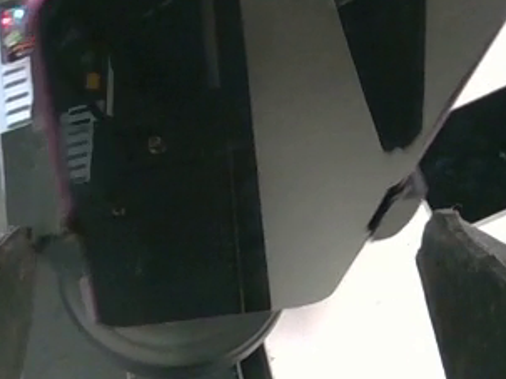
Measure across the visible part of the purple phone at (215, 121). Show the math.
True size ≈ 7.0 cm
Opposite edges: (46, 130), (448, 109)
Size in the image = √((448 − 46)² + (130 − 109)²) = 403 px
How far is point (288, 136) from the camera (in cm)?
12.8
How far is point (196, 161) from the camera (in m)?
0.13
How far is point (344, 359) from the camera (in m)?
0.40
